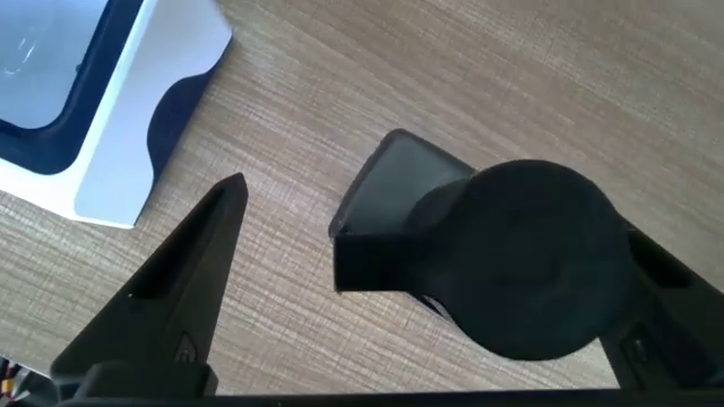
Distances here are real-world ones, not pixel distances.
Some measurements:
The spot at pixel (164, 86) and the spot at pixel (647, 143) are 24.5 centimeters apart.
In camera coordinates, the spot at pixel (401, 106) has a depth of 19.3 centimeters.
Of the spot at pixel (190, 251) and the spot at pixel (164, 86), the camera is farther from the spot at pixel (164, 86).
